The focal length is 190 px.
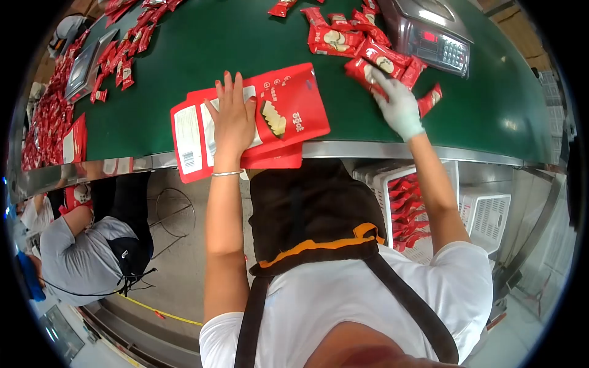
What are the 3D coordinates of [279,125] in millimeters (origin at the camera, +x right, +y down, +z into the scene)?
(-26, -111, 343)

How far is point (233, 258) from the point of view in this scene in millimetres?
317

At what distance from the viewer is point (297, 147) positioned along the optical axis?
40.6cm

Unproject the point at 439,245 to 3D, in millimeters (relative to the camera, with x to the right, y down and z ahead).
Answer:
(273, 115, 262)

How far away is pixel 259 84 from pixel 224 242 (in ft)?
1.115

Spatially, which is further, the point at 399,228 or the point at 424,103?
the point at 399,228

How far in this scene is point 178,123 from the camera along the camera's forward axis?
39.3 centimetres

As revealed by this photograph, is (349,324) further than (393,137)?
No

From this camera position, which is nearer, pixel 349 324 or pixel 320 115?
pixel 349 324

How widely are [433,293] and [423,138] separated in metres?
0.300

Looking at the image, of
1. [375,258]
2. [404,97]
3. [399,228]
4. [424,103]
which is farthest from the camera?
[399,228]

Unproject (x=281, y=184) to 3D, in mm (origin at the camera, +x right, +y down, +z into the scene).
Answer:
(-33, 1, 518)

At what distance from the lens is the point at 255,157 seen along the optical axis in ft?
1.342

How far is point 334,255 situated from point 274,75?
37.8 cm

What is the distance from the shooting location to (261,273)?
0.287 meters

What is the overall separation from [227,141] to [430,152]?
1.323 feet

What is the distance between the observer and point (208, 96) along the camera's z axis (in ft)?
1.282

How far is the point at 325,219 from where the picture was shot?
467mm

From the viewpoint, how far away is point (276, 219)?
1.609 feet

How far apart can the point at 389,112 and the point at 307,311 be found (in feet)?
1.279

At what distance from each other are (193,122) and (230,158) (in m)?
0.181

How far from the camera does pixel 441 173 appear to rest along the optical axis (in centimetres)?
30.6

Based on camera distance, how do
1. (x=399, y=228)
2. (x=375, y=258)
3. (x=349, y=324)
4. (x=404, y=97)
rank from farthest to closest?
(x=399, y=228), (x=404, y=97), (x=375, y=258), (x=349, y=324)
